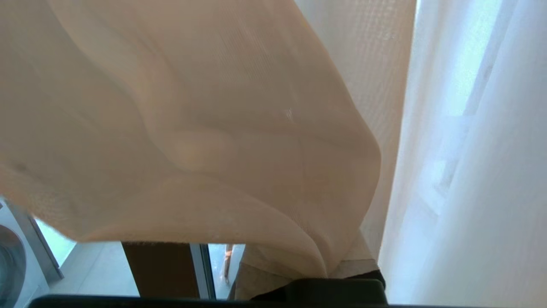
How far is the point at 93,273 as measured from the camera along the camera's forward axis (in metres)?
1.385

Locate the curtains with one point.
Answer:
[192,119]

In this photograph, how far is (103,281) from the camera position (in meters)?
1.341

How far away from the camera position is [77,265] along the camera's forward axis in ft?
4.698

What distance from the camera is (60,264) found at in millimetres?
1369
